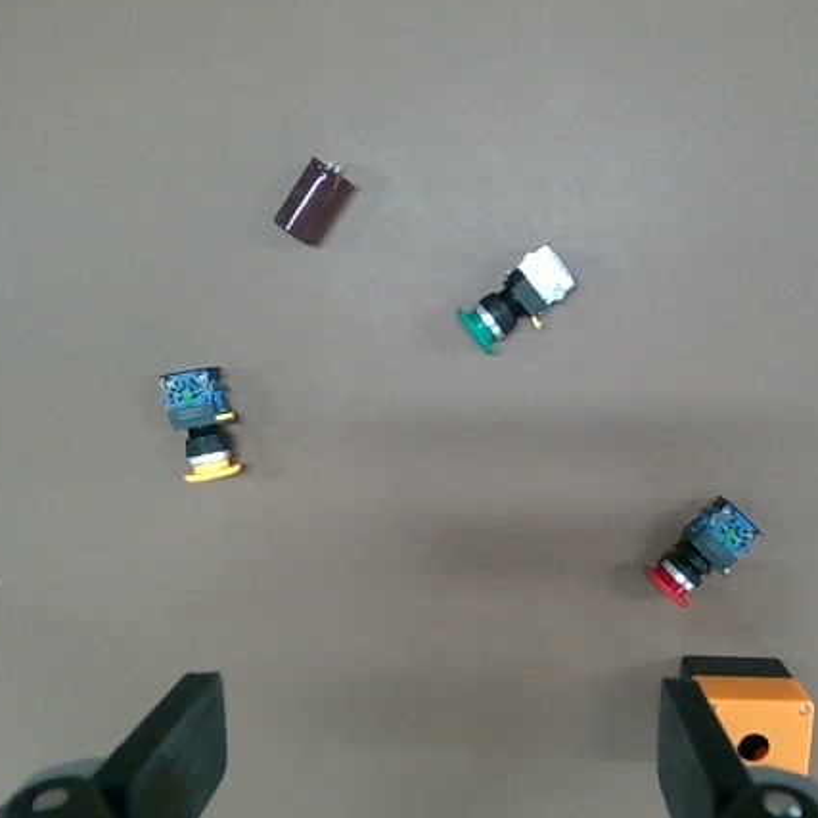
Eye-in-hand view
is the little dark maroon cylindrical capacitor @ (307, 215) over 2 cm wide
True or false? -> true
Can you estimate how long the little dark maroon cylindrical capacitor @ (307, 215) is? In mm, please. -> 54
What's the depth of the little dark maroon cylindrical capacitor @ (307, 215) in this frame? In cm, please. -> 49.1
